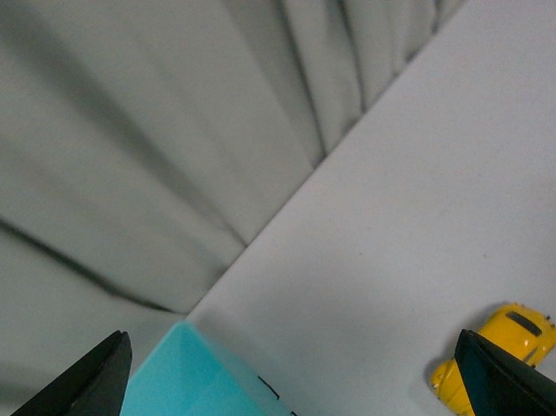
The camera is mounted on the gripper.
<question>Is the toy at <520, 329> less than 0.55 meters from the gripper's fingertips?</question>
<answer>Yes</answer>
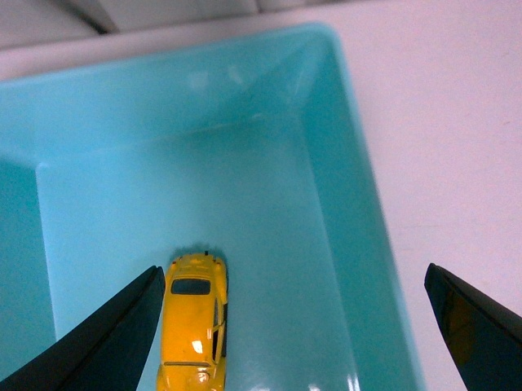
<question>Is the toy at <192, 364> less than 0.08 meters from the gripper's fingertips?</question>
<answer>No</answer>
